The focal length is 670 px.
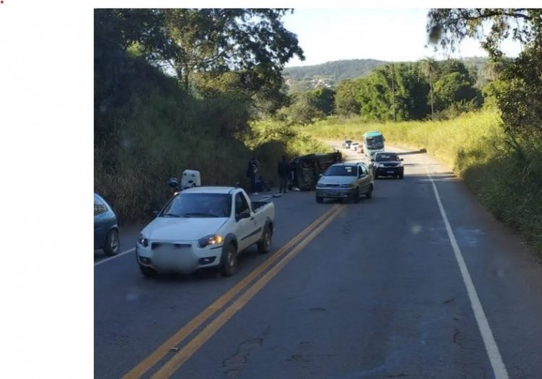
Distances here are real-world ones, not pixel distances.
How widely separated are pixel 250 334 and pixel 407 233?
1008cm

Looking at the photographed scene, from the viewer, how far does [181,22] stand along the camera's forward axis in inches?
1480

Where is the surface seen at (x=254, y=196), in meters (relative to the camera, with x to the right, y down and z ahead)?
(-0.72, 0.32, 29.45)

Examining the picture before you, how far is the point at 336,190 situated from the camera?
82.9 feet

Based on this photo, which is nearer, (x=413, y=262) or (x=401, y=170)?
(x=413, y=262)

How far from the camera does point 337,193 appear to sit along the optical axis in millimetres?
25250

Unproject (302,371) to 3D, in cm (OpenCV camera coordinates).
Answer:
(30, 172, 632)

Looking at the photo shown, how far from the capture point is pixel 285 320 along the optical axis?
8250mm

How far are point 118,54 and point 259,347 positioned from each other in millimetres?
22285

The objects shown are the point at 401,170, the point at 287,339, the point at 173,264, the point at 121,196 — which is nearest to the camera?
the point at 287,339

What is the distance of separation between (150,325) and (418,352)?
319 cm

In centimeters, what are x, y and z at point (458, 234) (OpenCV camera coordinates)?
(469, 114, 1672)

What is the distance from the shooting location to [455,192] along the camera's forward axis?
30.4 m

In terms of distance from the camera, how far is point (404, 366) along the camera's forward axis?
255 inches

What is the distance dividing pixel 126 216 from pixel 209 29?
21.0 meters

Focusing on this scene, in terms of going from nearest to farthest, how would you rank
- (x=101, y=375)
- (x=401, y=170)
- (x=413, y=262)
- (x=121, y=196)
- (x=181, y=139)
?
(x=101, y=375) < (x=413, y=262) < (x=121, y=196) < (x=181, y=139) < (x=401, y=170)

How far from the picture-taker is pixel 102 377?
6.11 meters

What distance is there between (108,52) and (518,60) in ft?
51.2

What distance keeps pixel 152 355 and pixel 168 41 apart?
28103 millimetres

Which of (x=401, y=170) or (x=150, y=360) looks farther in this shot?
(x=401, y=170)

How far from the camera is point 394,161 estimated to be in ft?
137

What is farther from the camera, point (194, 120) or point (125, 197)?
point (194, 120)

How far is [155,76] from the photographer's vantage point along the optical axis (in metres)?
32.2
